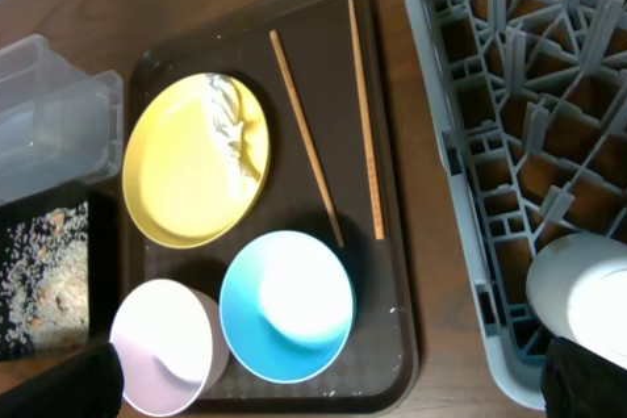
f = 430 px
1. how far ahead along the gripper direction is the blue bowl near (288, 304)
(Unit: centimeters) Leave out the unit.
24.5
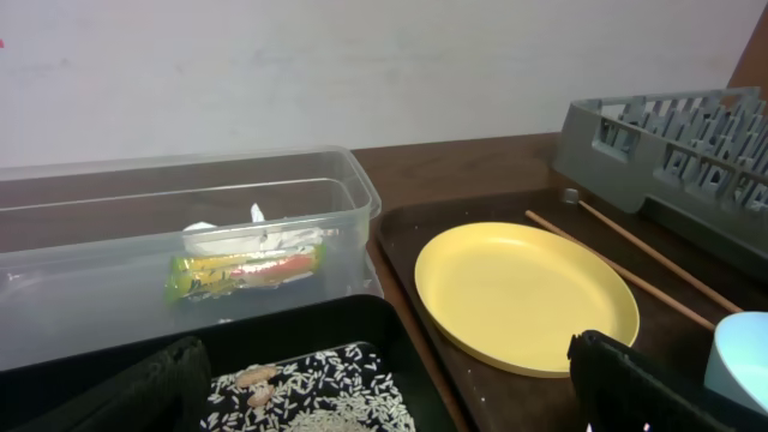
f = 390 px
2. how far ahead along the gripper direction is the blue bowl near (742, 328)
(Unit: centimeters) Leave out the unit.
14.2
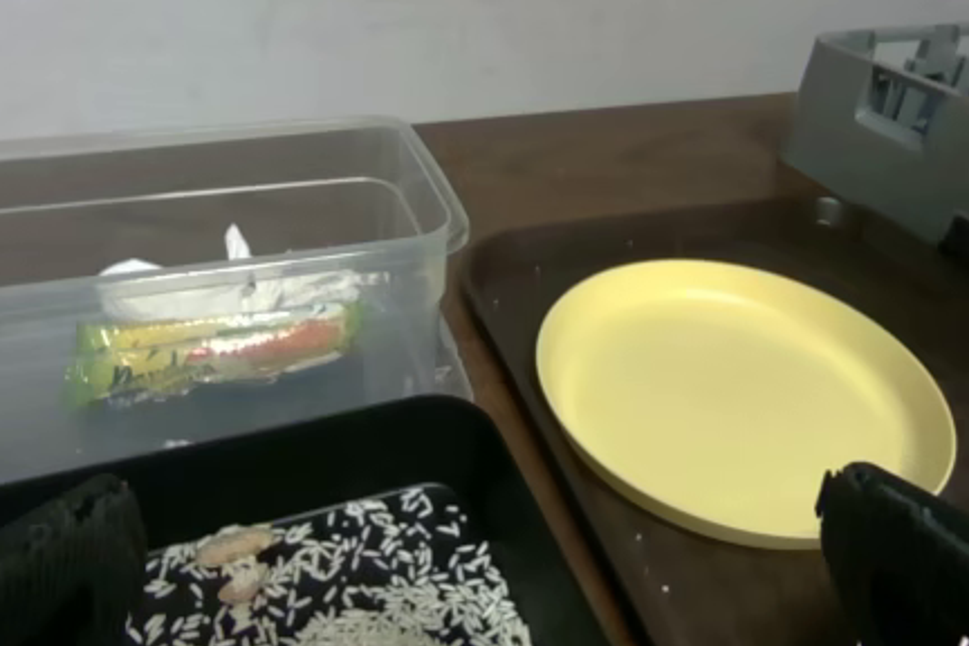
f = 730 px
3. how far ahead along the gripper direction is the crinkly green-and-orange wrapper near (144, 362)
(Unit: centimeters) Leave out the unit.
14.3
